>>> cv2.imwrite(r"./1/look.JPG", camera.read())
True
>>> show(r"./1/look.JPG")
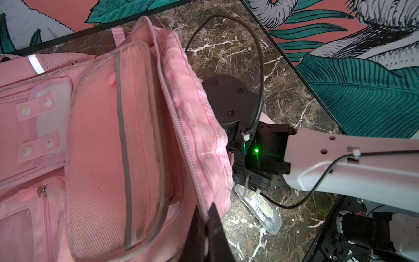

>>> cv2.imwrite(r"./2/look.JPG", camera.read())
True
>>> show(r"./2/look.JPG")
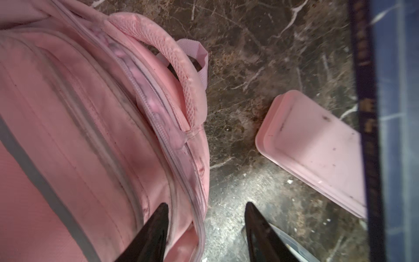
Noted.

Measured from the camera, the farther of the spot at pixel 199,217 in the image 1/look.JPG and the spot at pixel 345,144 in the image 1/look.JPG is the spot at pixel 345,144 in the image 1/look.JPG.
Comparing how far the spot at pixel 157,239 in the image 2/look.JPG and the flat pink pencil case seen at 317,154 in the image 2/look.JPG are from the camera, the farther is the flat pink pencil case seen at 317,154 in the image 2/look.JPG.
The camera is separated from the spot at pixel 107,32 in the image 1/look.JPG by 14.5 inches.
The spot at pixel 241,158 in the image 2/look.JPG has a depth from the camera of 8.0 inches.
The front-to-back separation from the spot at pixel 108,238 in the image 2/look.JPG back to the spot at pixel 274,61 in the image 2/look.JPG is 4.5 inches.
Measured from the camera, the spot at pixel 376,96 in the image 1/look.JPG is 17.7 inches away.
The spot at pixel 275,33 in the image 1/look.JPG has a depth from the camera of 22.8 inches.
